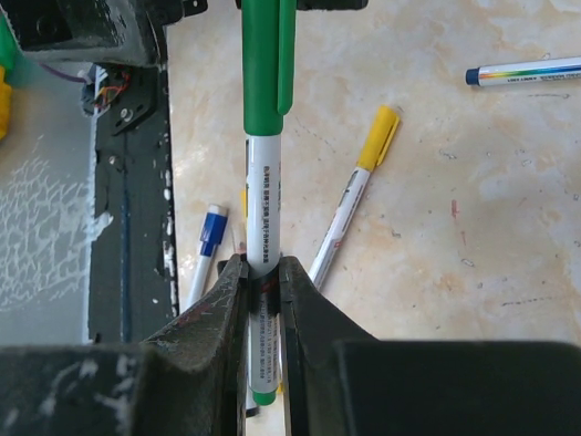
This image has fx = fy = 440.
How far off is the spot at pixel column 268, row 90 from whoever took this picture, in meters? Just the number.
0.111
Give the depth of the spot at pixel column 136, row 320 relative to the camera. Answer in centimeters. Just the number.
37.1
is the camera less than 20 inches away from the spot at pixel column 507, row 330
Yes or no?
yes
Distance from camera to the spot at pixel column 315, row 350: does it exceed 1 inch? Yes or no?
yes
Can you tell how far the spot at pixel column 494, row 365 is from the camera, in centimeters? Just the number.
3.4
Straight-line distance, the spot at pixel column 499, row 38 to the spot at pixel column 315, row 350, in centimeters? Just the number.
24.2
